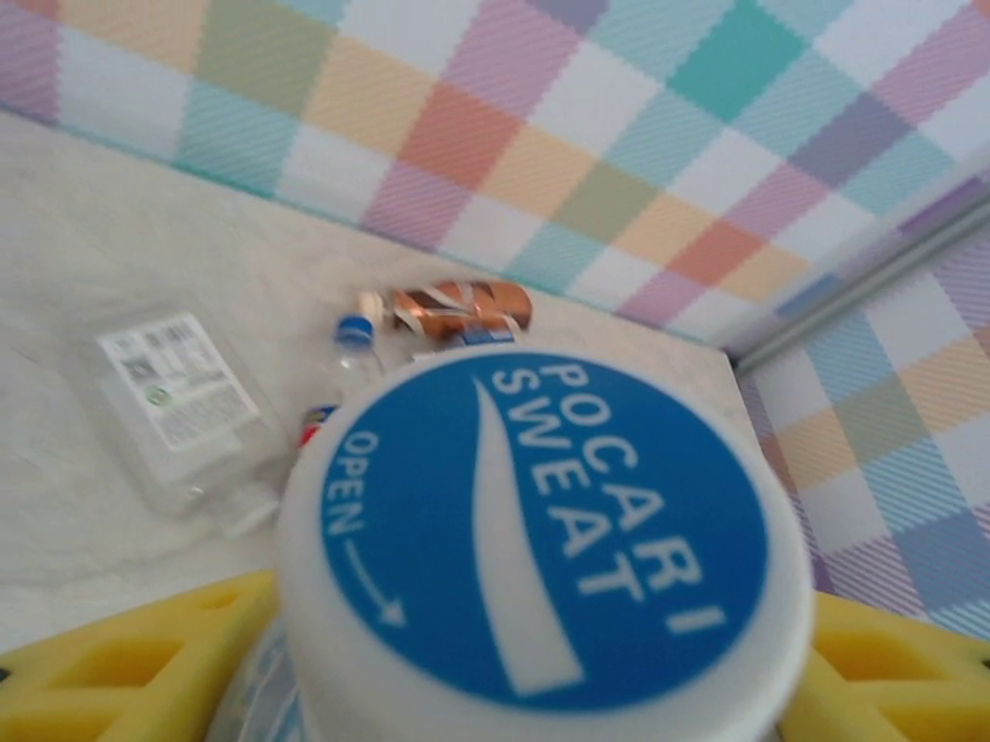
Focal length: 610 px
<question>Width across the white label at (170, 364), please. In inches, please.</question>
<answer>About 2.3 inches across.</answer>
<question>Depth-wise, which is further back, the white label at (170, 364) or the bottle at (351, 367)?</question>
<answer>The farther one is the bottle.</answer>
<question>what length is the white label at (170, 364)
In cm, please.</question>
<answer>Looks like 8.5 centimetres.</answer>
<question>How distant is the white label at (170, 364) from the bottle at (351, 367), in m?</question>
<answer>It's about 0.148 metres.</answer>
